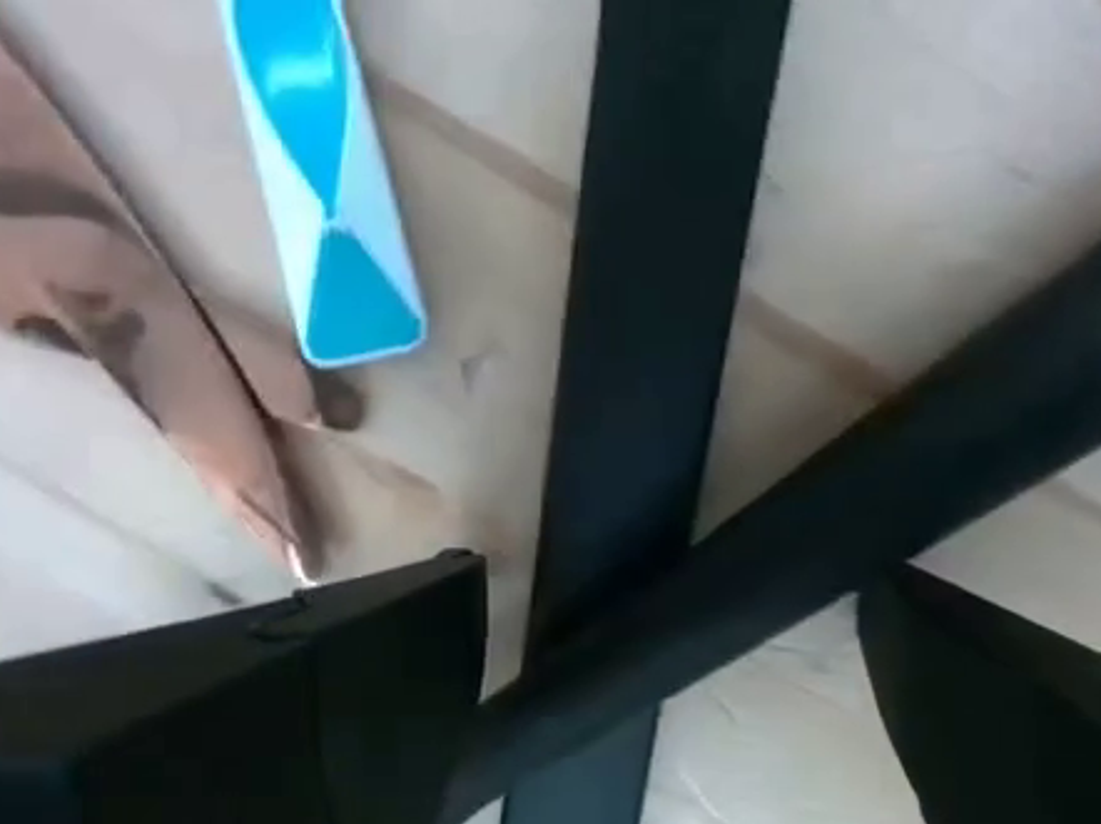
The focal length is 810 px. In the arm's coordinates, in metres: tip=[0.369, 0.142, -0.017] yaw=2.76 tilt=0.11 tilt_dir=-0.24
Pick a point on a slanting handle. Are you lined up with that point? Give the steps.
Slanting handle: at (549, 710)
Going straight down, the gripper lands at: (683, 589)
Error right in the picture ≈ -0.016 m
Error up in the picture ≈ -0.011 m
Picture right, in the arm's axes = (cos(yaw), sin(yaw)) = (cos(2.76), sin(2.76)) = (-0.928, 0.372)
Picture up, in the arm's axes = (-sin(yaw), cos(yaw)) = (-0.372, -0.928)
Move = error right * picture right + error up * picture up = -0.016 * (-0.928, 0.372) + (-0.011) * (-0.372, -0.928) = (0.019, 0.004) m
Goal = tip + move = (0.369, 0.142) + (0.019, 0.004) = (0.388, 0.146) m
Distance to move = sqrt(0.019^2 + 0.004^2) = 0.019 m
Lined up (within 0.02 m)? 0.019 < 0.02, so yes
